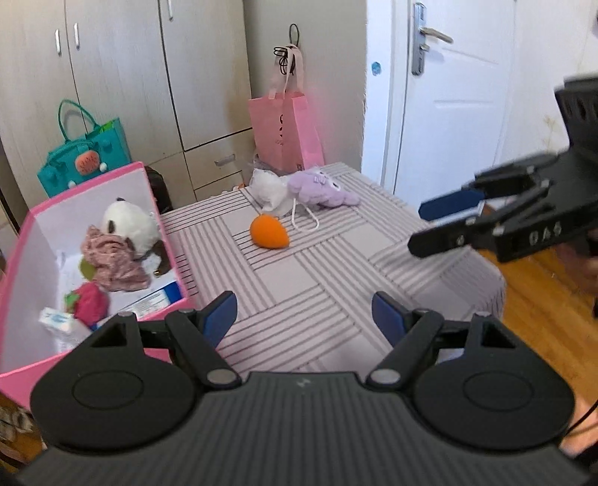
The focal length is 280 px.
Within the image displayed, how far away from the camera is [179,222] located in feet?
1.361

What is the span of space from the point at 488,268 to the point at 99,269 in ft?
1.675

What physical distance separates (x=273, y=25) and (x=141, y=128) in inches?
24.54

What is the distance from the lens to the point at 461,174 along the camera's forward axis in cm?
106.2

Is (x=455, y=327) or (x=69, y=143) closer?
(x=455, y=327)

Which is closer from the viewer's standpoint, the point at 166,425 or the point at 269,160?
the point at 166,425

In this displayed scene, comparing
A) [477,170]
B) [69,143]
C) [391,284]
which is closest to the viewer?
[391,284]

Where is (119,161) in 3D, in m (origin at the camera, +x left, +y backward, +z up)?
(0.575, -0.721, 0.219)

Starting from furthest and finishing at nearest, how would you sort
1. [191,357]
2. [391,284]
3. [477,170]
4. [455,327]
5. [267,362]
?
1. [477,170]
2. [391,284]
3. [267,362]
4. [455,327]
5. [191,357]

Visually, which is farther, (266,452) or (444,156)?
(444,156)

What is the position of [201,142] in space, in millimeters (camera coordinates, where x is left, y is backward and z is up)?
(424, -1078, 370)

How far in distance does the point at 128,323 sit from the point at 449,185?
1.201m

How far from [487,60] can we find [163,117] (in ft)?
4.280

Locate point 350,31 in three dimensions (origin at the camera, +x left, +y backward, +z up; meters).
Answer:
(-0.122, -0.568, 0.503)

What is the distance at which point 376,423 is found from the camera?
42 mm

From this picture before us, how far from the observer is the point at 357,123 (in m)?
0.700

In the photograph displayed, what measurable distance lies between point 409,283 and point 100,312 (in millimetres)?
361

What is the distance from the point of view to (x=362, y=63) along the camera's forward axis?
592mm

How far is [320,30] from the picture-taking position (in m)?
0.647

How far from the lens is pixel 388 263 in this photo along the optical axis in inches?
13.29

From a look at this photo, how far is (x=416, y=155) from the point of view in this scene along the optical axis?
33.12 inches

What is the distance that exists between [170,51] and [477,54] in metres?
1.145

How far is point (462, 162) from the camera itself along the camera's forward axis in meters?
1.017
